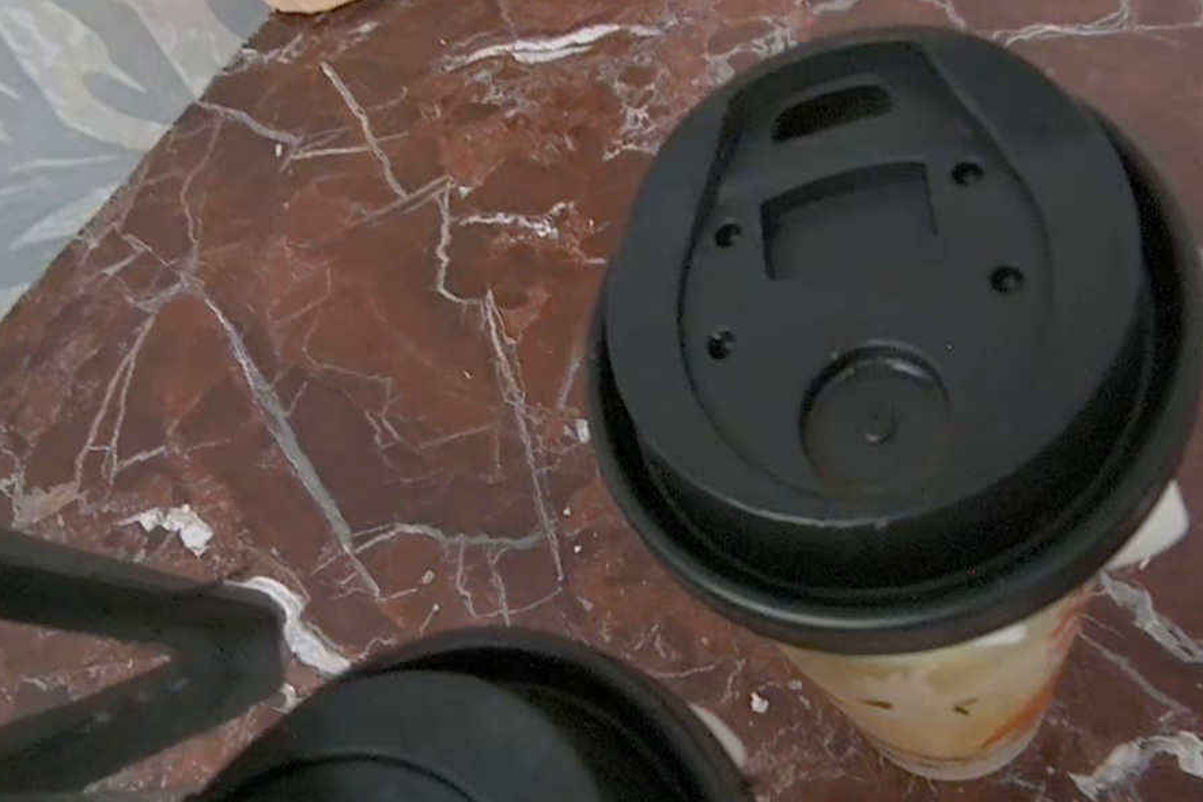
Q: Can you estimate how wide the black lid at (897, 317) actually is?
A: about 80 mm
